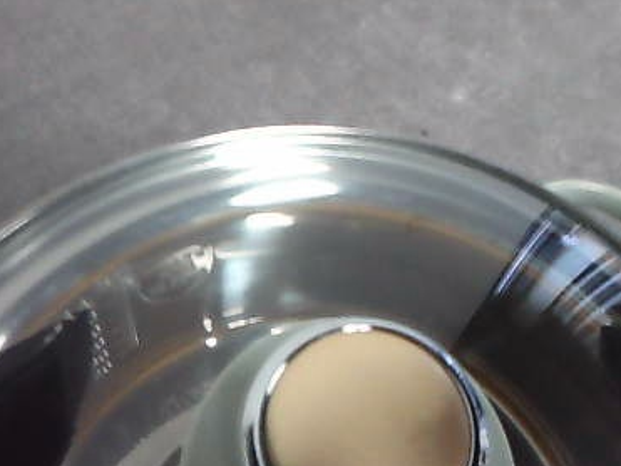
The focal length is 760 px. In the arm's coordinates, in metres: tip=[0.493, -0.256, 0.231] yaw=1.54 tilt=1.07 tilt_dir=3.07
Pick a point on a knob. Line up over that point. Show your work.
Knob: at (370, 436)
Spot straight below the gripper: (341, 388)
Gap right in the image ≈ 0.006 m
Gap up in the image ≈ -0.010 m
Image right, in the arm's axes = (cos(yaw), sin(yaw)) = (cos(1.54), sin(1.54)) = (0.031, 1.000)
Image up, in the arm's axes = (-sin(yaw), cos(yaw)) = (-1.000, 0.031)
Move = gap right * image right + gap up * image up = 0.006 * (0.031, 1.000) + (-0.010) * (-1.000, 0.031) = (0.010, 0.006) m
New position = tip + move = (0.493, -0.256) + (0.010, 0.006) = (0.503, -0.250) m
Length of the move = sqrt(0.010^2 + 0.006^2) = 0.012 m
Lined up already (within 0.02 m)? 0.012 < 0.02, so yes
